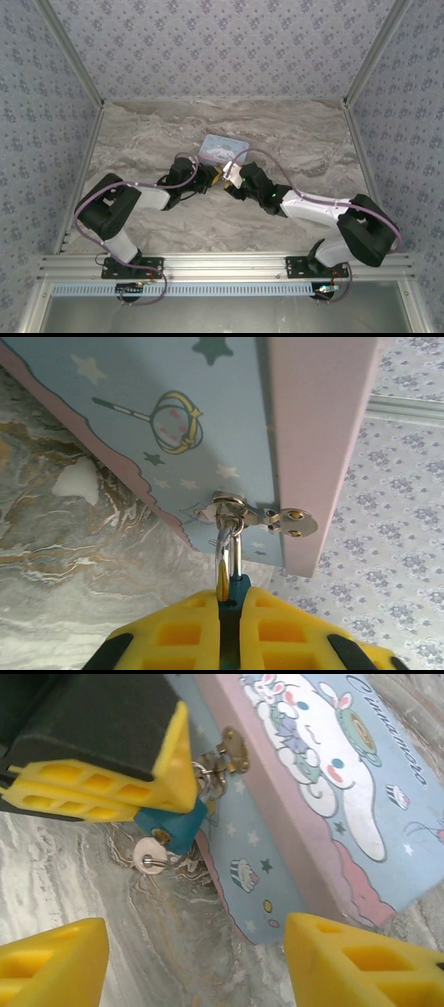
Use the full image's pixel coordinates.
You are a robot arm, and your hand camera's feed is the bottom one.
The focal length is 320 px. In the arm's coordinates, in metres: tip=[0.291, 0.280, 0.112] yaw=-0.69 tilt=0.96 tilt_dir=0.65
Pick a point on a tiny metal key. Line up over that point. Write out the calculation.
Tiny metal key: pixel (147, 855)
Where the gripper would land: (143, 953)
Offset right in the image ≈ -0.012 m
Offset up in the image ≈ 0.029 m
Image right, in the arm's axes = (cos(yaw), sin(yaw)) = (cos(-0.69), sin(-0.69)) = (0.771, -0.637)
Image up, in the arm's axes = (-sin(yaw), cos(yaw)) = (0.637, 0.771)
Move = offset right * image right + offset up * image up = -0.012 * (0.771, -0.637) + 0.029 * (0.637, 0.771) = (0.009, 0.030) m
Goal = tip + move = (0.291, 0.280) + (0.009, 0.030) = (0.300, 0.310) m
Length of the move = sqrt(0.009^2 + 0.030^2) = 0.031 m
Already lined up (within 0.02 m)? 0.031 >= 0.02, so no
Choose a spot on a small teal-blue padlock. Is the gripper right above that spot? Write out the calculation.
Small teal-blue padlock: pixel (175, 825)
Where the gripper would land: (143, 953)
Offset right in the image ≈ -0.003 m
Offset up in the image ≈ 0.039 m
Image right, in the arm's axes = (cos(yaw), sin(yaw)) = (cos(-0.69), sin(-0.69)) = (0.771, -0.637)
Image up, in the arm's axes = (-sin(yaw), cos(yaw)) = (0.637, 0.771)
Move = offset right * image right + offset up * image up = -0.003 * (0.771, -0.637) + 0.039 * (0.637, 0.771) = (0.023, 0.032) m
Goal = tip + move = (0.291, 0.280) + (0.023, 0.032) = (0.314, 0.312) m
Length of the move = sqrt(0.023^2 + 0.032^2) = 0.039 m
Lined up (within 0.02 m)? 0.039 >= 0.02, so no
